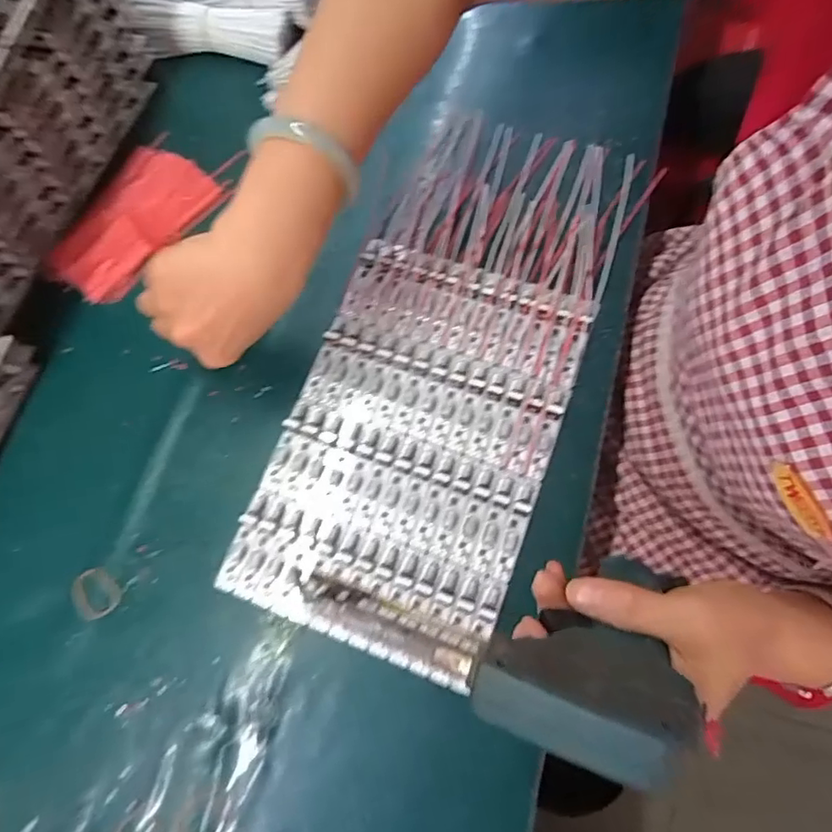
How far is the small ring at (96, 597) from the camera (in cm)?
39.4
